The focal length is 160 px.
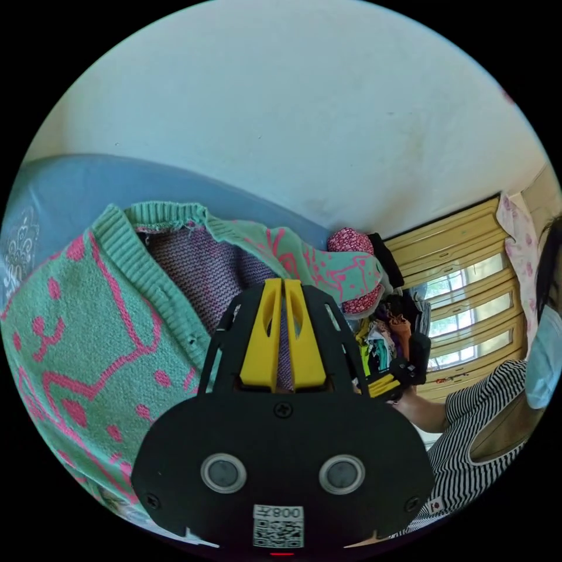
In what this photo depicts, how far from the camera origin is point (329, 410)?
0.047 metres

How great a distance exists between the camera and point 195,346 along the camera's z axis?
0.229m

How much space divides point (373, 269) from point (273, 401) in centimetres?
84.8

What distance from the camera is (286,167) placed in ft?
1.368

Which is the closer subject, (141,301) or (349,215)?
(141,301)

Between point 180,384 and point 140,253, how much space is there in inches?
7.94

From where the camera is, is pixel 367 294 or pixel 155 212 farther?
pixel 367 294

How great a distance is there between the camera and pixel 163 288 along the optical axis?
8.27 inches

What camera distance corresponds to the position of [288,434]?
1.60 inches

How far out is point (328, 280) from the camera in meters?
0.673

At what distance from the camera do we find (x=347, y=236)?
708 millimetres

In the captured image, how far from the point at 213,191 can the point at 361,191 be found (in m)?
0.624

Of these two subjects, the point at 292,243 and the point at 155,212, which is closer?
the point at 155,212

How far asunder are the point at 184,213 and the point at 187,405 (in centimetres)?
29.3

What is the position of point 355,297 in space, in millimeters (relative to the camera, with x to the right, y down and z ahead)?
(326, 53, 696)

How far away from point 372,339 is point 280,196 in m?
0.793

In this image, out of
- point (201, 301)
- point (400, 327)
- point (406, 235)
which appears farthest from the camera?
point (406, 235)

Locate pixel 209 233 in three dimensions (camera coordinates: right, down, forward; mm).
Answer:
(-149, -106, 304)

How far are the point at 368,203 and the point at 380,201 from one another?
0.271 feet

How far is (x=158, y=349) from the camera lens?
181 mm

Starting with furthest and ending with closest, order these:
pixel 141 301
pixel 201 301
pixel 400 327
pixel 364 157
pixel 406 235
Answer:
pixel 406 235
pixel 400 327
pixel 364 157
pixel 201 301
pixel 141 301

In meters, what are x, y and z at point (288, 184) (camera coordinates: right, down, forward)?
(0.020, -0.343, 0.498)

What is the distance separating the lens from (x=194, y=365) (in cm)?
21.6
